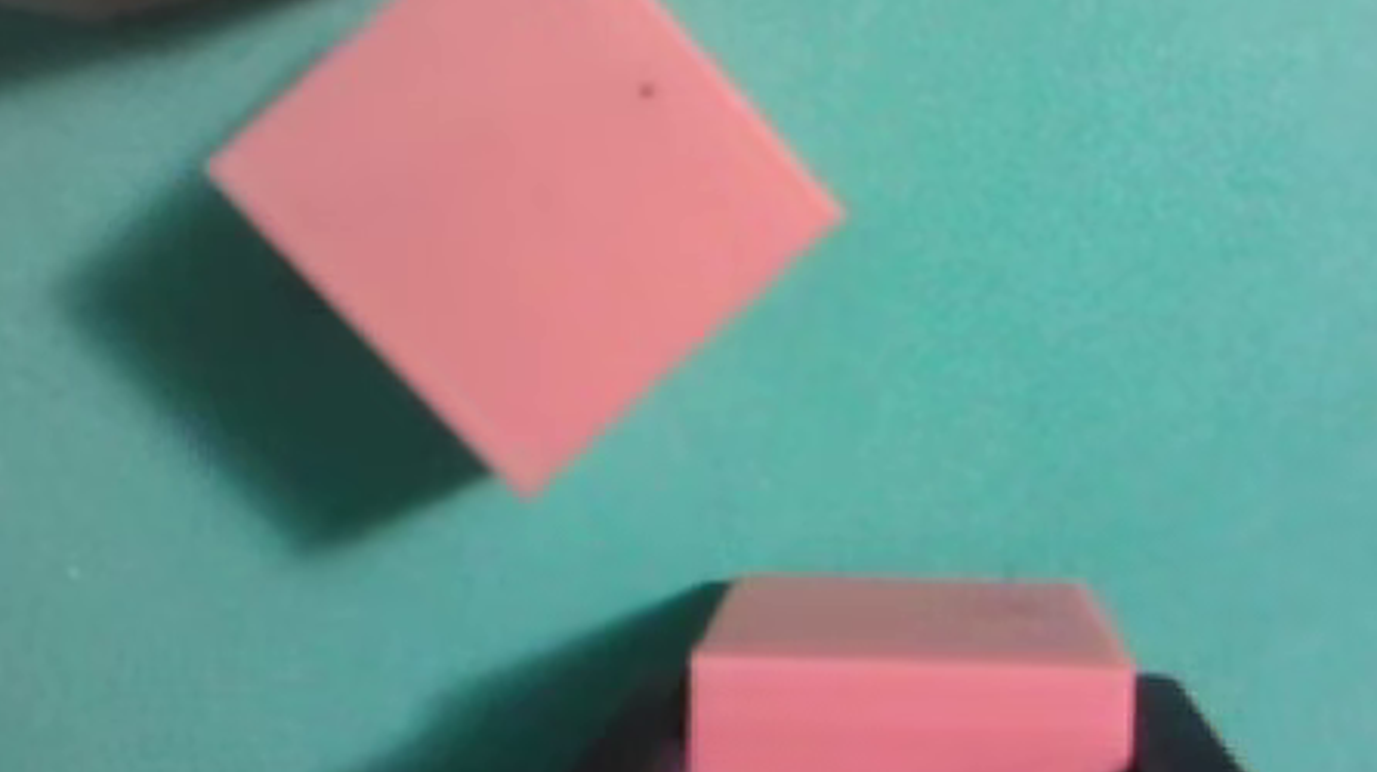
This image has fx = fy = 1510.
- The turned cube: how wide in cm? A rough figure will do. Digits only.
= 3
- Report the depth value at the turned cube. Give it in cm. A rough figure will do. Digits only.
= 10
